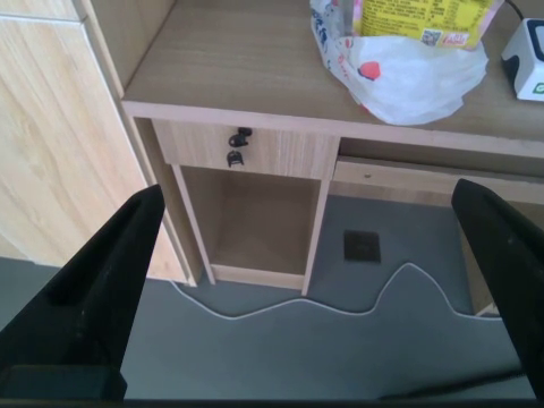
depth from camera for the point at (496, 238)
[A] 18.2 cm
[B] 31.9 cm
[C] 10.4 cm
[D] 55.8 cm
C
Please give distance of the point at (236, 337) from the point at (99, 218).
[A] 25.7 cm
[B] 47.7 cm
B
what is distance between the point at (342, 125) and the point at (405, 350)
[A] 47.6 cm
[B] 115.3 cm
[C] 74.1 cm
C
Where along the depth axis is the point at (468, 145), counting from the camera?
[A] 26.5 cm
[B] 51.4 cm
B
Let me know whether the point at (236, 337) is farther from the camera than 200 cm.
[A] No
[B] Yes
A
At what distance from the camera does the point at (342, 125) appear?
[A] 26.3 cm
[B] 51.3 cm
B
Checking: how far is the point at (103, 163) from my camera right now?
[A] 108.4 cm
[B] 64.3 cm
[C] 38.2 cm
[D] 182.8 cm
B
